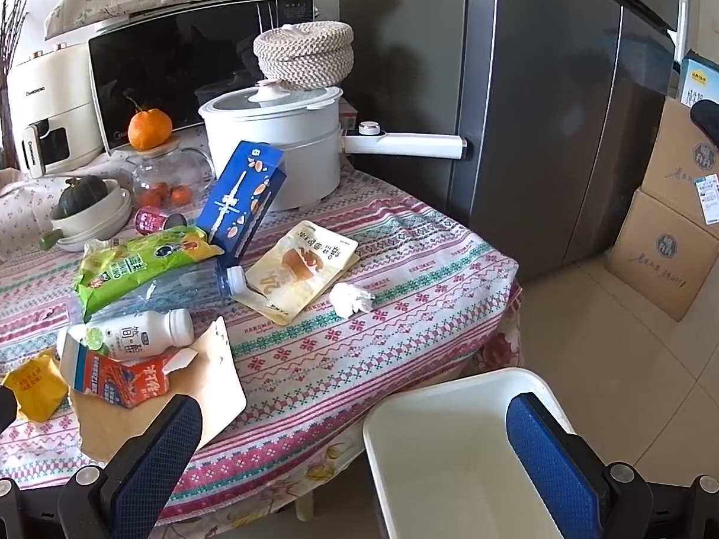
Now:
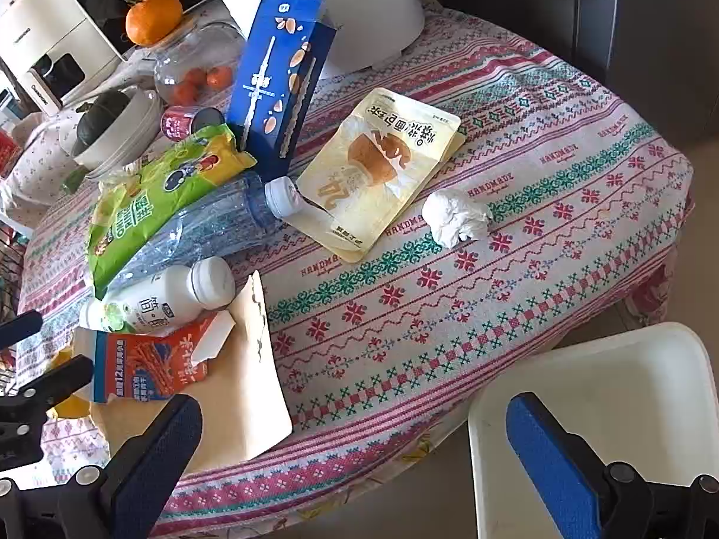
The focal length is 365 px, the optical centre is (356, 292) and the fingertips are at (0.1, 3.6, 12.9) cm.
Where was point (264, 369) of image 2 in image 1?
[225, 373]
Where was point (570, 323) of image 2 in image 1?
[428, 357]
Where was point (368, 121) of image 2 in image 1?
[297, 240]
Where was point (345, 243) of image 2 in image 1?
[277, 314]
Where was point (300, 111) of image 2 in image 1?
[253, 227]
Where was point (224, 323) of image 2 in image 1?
[189, 353]
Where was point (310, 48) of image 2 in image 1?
[269, 184]
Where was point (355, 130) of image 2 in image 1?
[288, 245]
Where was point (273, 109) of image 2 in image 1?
[236, 222]
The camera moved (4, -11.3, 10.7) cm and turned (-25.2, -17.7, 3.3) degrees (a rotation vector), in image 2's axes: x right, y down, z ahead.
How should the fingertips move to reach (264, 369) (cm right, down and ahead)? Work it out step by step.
Same point in image 1: (225, 373)
Lens distortion: small
Without the rotation = (225, 373) rotated by (25.2, 17.7, -3.3) degrees = (345, 212)
Shift in y = 212 - 369 = -157 px
Pixels from centre = 212 - 292 = -80 px
Depth = (focal length * move down - pixels from centre * move ahead) / shift = (365 * (-11.3) - (-80) * 10.7) / (-157) = (-4124.5 - (-856)) / (-157) = -3268.5 / (-157) = 20.8 cm
Right of the camera ≈ -5.4 cm
Down from the camera ≈ 4.5 cm
Offset = (right, down, depth) - fingertips = (-5.4, 4.5, 20.8) - (0.1, 3.6, 12.9) = (-5.5, 0.9, 7.9) cm
Between the fingers? no
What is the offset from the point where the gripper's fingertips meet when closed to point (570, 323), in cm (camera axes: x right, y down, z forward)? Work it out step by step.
Same point in image 1: (428, 357)
Lens distortion: large, but it has little effect on this depth
Without the rotation = (428, 357) rotated by (25.2, 17.7, -3.3) degrees = (562, 181)
Shift in y = 181 - 323 = -142 px
Pixels from centre = 181 - 292 = -111 px
Depth = (focal length * move down - pixels from centre * move ahead) / shift = (365 * (-11.3) - (-111) * 10.7) / (-142) = (-4124.5 - (-1187.7)) / (-142) = -2936.8 / (-142) = 20.7 cm
Right of the camera ≈ 13.9 cm
Down from the camera ≈ 1.9 cm
Offset = (right, down, depth) - fingertips = (13.9, 1.9, 20.7) - (0.1, 3.6, 12.9) = (13.8, -1.7, 7.8) cm
Between the fingers? no
